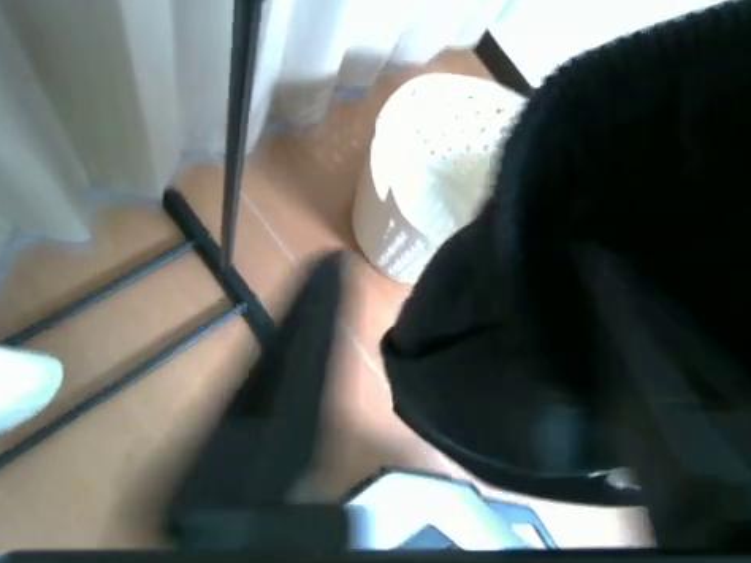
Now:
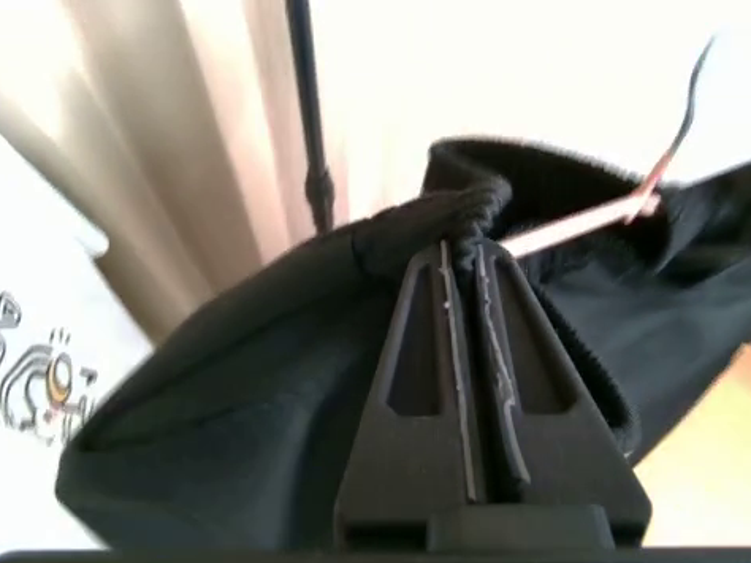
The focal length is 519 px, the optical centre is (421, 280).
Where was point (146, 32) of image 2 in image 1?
out of view
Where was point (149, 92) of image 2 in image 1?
out of view
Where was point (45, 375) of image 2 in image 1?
out of view
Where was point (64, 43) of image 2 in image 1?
out of view
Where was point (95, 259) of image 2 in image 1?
out of view
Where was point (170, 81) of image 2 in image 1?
out of view
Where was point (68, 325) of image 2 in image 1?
out of view
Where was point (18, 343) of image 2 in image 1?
out of view
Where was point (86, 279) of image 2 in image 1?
out of view
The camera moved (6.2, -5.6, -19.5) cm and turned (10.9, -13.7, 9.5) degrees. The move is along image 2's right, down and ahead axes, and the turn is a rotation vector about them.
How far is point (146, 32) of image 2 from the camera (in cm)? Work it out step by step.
In image 1: out of view, so can't triangulate
Depth by eye ≈ 59.9 cm
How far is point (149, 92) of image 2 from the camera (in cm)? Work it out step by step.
In image 1: out of view, so can't triangulate
Depth by eye ≈ 65.1 cm
